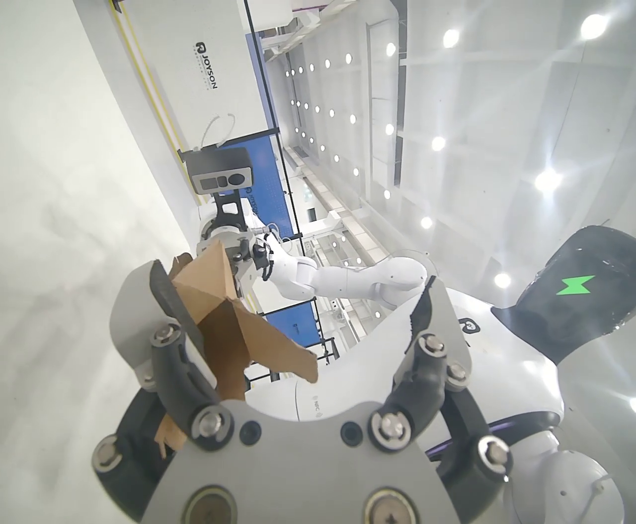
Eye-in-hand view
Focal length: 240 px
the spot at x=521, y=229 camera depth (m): 3.46
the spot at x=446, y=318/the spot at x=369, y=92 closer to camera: spot at x=446, y=318
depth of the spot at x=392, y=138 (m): 5.00
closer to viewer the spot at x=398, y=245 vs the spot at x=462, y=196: spot at x=462, y=196
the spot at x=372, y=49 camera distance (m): 4.57
